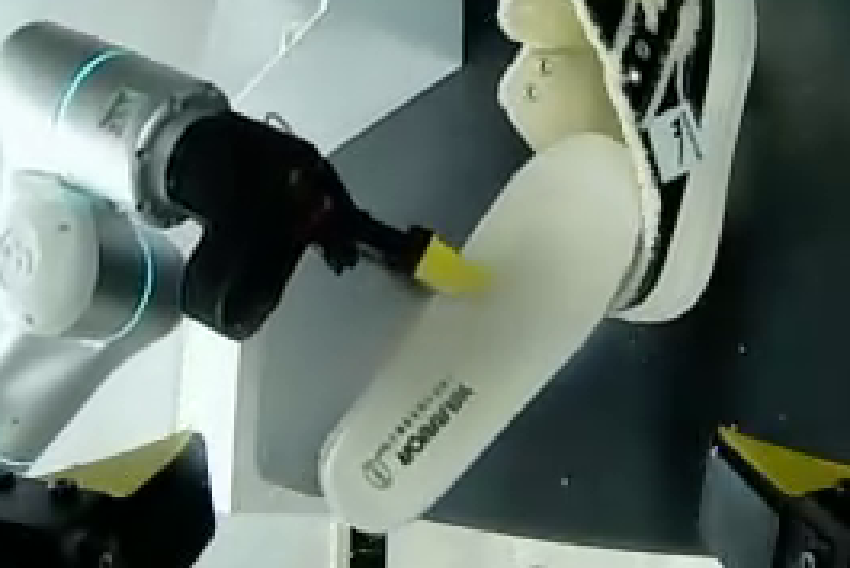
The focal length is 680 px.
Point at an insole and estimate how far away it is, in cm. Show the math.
Location: (556, 239)
Endpoints: (433, 299), (548, 380)
Apparent span = sqrt((548 - 433)**2 + (380 - 299)**2) = 141 px
Physical span ~ 7.2 cm
Distance = focal length * physical span / apparent span = 680 * 7.2 / 141 = 34.7 cm
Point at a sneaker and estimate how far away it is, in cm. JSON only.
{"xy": [633, 46], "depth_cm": 32.2}
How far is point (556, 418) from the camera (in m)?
0.419
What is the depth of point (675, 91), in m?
0.336
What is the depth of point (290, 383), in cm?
72.9
